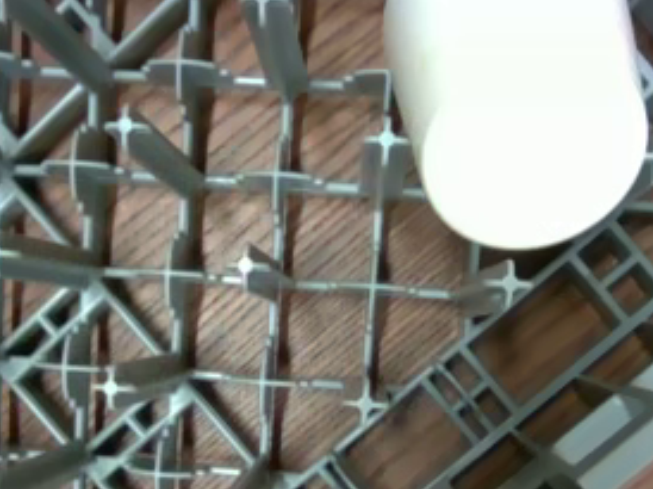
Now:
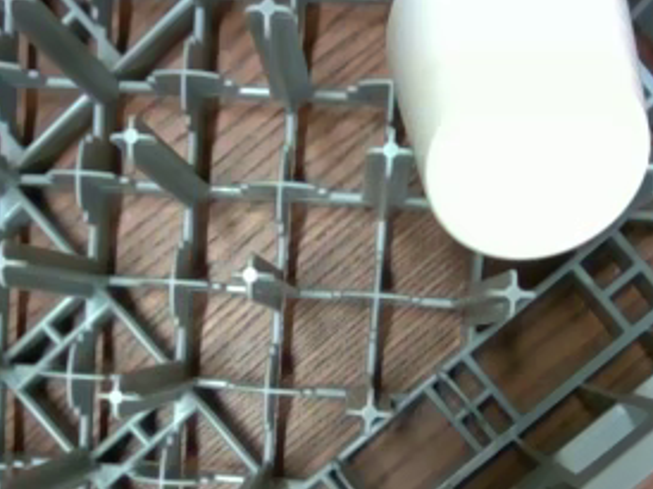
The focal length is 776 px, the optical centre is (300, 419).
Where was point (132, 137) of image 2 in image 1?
[126, 126]
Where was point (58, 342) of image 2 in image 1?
[53, 333]
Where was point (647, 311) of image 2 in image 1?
[644, 302]
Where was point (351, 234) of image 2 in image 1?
[348, 225]
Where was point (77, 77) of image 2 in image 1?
[71, 66]
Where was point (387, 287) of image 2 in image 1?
[383, 278]
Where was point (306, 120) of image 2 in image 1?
[302, 110]
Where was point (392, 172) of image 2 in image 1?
[388, 162]
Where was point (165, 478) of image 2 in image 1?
[161, 470]
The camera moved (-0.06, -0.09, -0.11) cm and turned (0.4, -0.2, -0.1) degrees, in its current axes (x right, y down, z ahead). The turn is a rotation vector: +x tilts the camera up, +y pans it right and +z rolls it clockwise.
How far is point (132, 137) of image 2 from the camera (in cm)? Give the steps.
Match in image 1: (126, 126)
Lens distortion: small
Corrected for the turn = (126, 126) rotated by (-0.4, 0.2, 0.1) degrees = (130, 132)
Parallax in y = 132 − 137 = -5 px, too small to triangulate
Depth by eye ≈ 21.9 cm
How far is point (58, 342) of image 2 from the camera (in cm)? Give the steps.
Match in image 1: (53, 333)
Lens distortion: small
Corrected for the turn = (53, 333) rotated by (-0.4, 0.2, 0.1) degrees = (56, 338)
Parallax in y = 338 − 342 = -4 px, too small to triangulate
Depth by eye ≈ 30.8 cm
